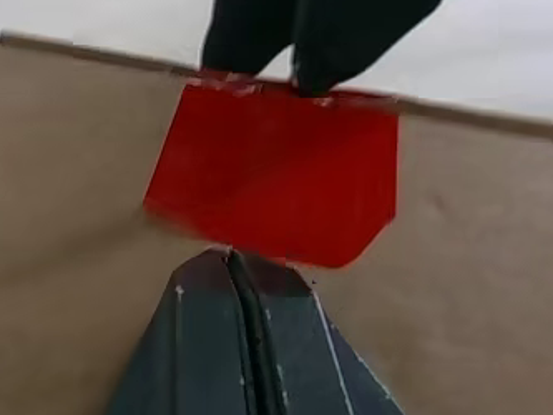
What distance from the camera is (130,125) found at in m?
0.136

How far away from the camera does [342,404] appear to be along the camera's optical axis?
0.062 meters

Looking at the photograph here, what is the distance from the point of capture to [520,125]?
5.79 inches

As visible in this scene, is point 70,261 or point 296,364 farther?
point 70,261

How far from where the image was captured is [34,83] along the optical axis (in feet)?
0.475

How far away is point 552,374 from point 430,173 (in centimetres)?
4.4

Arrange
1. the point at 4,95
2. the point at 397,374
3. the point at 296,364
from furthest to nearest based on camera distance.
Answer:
the point at 4,95, the point at 397,374, the point at 296,364

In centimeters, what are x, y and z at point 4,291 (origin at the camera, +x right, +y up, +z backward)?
(-4.5, -1.4, -10.3)

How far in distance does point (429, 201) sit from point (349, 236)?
0.019m

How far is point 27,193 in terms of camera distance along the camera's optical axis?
0.394ft

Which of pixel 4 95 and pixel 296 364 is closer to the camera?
pixel 296 364

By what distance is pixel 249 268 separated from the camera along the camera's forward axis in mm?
83

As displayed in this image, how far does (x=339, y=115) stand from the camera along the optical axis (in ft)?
0.462

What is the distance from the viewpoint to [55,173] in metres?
0.125

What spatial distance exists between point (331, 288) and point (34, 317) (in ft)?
0.160

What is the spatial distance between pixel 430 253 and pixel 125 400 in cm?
7.0

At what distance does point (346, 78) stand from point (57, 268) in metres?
0.069

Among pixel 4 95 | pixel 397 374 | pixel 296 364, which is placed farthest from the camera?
pixel 4 95

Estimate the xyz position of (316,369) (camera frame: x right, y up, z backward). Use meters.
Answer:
(0.004, -0.016, -0.065)

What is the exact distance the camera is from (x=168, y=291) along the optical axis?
8.0 centimetres

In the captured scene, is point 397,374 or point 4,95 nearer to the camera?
point 397,374

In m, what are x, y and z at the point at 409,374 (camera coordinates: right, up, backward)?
(0.020, -0.026, -0.103)

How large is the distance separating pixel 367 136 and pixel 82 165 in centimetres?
5.8
